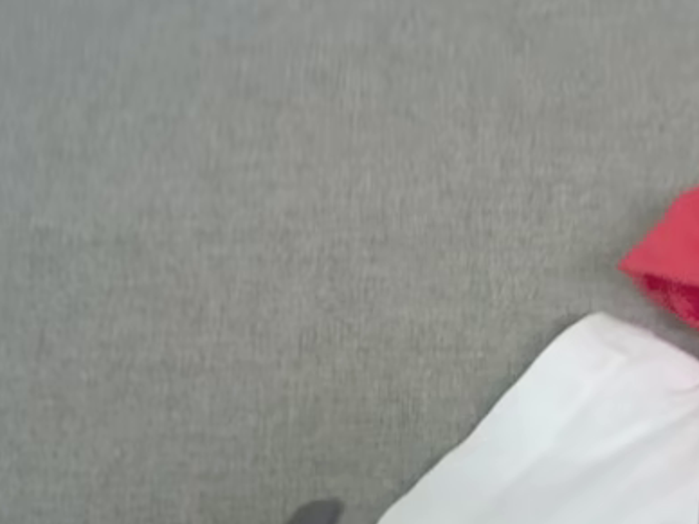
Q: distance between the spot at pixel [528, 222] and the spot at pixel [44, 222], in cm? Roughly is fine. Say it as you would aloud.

fifteen centimetres

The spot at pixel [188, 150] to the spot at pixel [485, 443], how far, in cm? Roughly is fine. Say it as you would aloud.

fourteen centimetres

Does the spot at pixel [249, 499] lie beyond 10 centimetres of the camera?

yep

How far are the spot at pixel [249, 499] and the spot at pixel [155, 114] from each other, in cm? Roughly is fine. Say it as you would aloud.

thirteen centimetres

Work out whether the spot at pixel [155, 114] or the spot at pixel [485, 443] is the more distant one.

the spot at pixel [155, 114]

